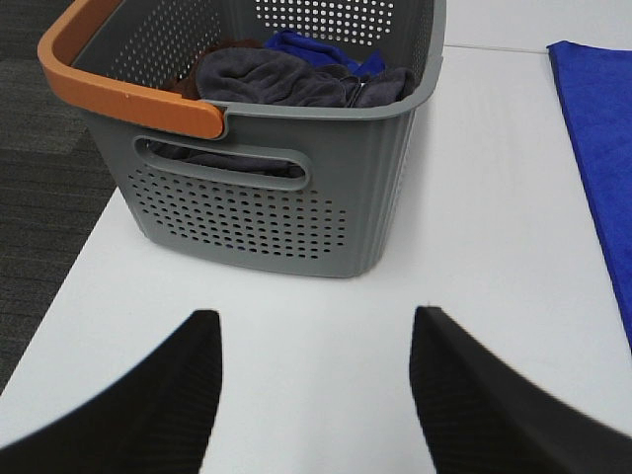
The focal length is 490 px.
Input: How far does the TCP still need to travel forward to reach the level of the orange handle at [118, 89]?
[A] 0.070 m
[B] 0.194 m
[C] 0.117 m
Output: B
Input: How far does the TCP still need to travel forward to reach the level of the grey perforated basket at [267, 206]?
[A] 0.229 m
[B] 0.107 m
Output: A
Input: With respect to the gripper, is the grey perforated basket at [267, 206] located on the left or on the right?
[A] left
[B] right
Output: A
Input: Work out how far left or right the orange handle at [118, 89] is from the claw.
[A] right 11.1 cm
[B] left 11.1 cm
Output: B
